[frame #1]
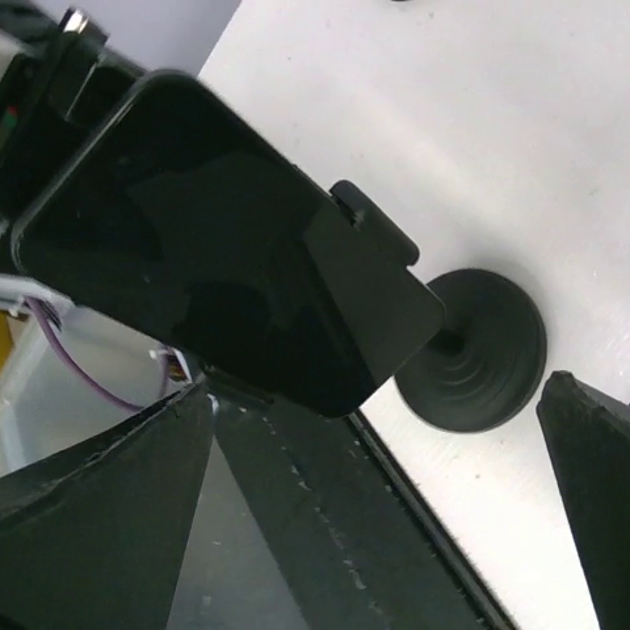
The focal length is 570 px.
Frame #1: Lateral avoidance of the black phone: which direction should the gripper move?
right
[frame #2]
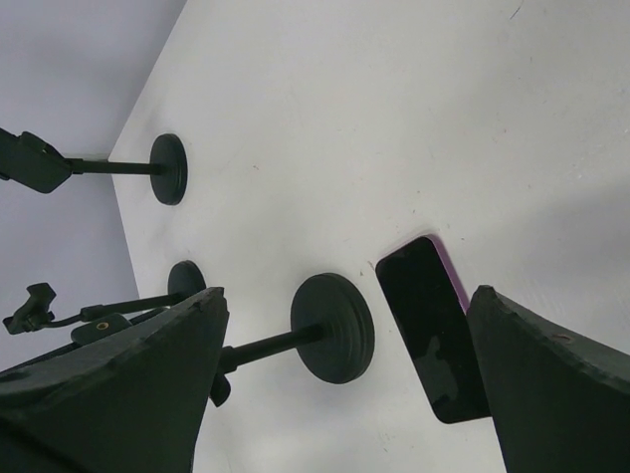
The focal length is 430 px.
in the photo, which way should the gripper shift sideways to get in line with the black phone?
right
